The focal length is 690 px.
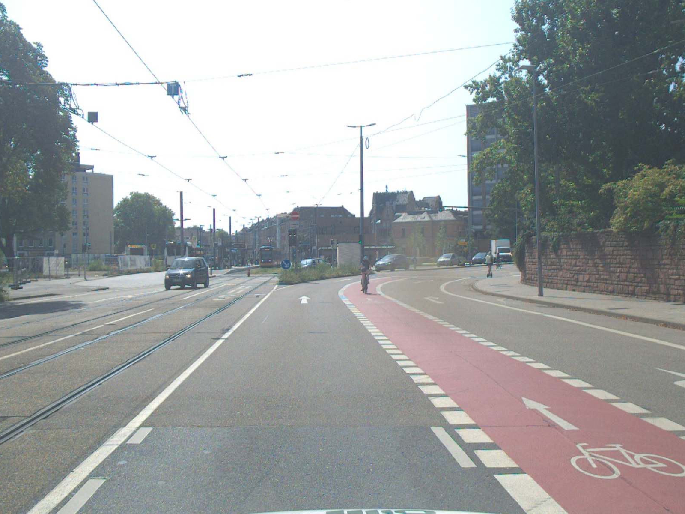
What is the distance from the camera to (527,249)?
36.6m

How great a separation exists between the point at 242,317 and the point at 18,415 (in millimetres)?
11733

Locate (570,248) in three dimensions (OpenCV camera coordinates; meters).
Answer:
(9.80, -0.35, 29.65)

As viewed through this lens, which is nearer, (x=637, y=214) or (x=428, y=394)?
(x=428, y=394)

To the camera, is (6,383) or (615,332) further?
(615,332)

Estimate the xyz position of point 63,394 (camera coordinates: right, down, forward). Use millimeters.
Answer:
(-3189, 1500, 7913)

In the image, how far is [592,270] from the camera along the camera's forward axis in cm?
2756

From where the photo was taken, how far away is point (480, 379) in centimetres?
876

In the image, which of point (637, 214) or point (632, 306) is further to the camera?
point (637, 214)

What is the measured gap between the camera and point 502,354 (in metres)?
11.0

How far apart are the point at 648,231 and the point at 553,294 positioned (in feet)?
17.9

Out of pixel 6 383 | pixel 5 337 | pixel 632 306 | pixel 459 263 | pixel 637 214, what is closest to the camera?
pixel 6 383

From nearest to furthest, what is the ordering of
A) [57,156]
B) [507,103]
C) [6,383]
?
[6,383]
[57,156]
[507,103]

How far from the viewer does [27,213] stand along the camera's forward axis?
79.5m

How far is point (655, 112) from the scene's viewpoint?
97.5 feet

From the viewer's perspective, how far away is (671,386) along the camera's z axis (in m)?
8.16

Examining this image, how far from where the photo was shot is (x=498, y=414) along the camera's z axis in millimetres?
6850

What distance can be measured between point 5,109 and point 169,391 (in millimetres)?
21662

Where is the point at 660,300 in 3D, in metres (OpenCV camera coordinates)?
(10.22, 1.32, 22.19)

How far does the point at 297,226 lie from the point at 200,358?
115 ft

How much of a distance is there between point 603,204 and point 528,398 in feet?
83.6

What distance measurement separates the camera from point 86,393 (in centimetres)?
803

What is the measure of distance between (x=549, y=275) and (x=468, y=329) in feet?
61.1
